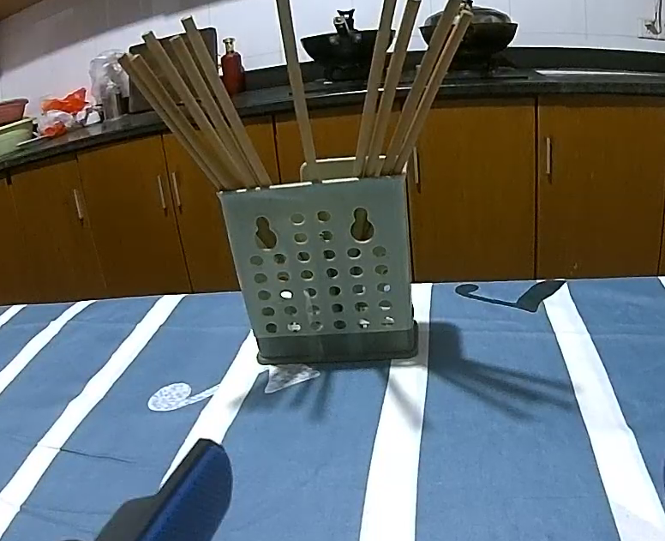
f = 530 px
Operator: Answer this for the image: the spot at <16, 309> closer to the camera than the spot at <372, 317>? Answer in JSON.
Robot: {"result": false}
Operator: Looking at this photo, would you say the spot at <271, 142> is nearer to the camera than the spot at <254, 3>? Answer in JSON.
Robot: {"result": true}
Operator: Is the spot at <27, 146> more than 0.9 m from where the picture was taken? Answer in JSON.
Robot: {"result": true}
